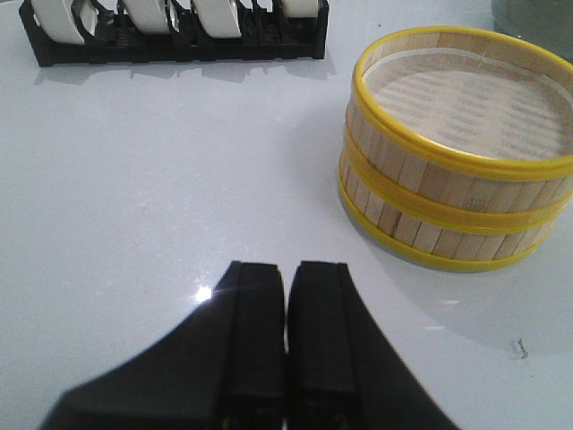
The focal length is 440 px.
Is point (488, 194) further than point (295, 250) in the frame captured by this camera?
No

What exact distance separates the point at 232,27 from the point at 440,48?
29.0cm

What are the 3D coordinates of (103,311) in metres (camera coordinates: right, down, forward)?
(-0.150, 0.095, 0.361)

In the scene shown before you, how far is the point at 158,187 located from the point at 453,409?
1.095 ft

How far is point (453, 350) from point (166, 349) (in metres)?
0.33

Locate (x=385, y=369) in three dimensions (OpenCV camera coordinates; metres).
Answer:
(0.017, 0.030, 0.077)

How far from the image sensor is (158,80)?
1.976 ft

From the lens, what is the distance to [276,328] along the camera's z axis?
0.287 feet

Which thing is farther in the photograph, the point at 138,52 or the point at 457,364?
the point at 138,52

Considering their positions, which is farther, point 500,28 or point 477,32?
point 500,28

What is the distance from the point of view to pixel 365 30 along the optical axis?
732 millimetres

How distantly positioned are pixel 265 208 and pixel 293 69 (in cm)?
27.4

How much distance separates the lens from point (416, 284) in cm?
39.3

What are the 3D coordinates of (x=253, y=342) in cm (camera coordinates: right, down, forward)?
(-0.6, 2.8, 8.3)

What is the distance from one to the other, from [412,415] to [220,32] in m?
0.62

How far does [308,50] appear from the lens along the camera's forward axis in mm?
652

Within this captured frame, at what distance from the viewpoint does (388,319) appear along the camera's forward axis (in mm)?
368

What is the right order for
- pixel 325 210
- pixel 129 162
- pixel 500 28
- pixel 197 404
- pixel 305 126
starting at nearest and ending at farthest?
pixel 197 404 < pixel 325 210 < pixel 129 162 < pixel 305 126 < pixel 500 28

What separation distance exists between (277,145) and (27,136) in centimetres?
28.8

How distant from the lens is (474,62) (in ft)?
1.55

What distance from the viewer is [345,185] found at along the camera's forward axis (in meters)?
0.45

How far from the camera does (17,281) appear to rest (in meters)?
0.38

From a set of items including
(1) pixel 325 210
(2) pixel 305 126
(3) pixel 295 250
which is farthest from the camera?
(2) pixel 305 126
